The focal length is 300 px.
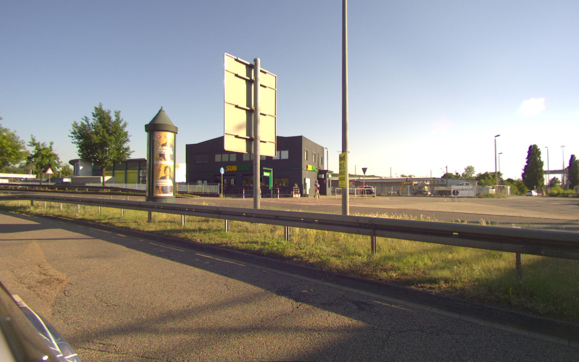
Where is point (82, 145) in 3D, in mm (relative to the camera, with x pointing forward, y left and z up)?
(33411, 22513, 3757)

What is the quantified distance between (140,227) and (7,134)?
2877 cm

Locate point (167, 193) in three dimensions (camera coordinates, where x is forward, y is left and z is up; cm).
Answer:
(1634, 639, -70)

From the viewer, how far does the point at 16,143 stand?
27.0 meters

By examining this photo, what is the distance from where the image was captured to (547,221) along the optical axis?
38.8 feet

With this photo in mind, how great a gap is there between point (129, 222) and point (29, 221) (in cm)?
569

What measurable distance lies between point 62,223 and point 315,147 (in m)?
34.0

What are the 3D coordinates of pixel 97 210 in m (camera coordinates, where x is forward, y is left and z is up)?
(12.69, 7.92, -1.24)

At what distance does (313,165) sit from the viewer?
4129cm

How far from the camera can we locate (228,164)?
4085 cm

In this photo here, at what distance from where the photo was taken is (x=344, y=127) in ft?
26.8

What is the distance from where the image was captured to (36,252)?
6.74 meters

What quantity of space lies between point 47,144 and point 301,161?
109ft

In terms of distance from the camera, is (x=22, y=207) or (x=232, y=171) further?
(x=232, y=171)

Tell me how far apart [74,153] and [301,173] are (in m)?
26.4

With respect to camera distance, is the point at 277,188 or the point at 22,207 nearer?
the point at 22,207

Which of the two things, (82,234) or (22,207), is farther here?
(22,207)

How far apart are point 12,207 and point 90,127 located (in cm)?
2046

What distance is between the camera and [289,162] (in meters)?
37.4

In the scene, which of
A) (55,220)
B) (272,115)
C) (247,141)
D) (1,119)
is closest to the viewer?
(247,141)

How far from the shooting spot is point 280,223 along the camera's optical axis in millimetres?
6050

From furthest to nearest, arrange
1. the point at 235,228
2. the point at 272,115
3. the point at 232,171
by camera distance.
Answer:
the point at 232,171
the point at 272,115
the point at 235,228

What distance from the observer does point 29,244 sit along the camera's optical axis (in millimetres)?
7608
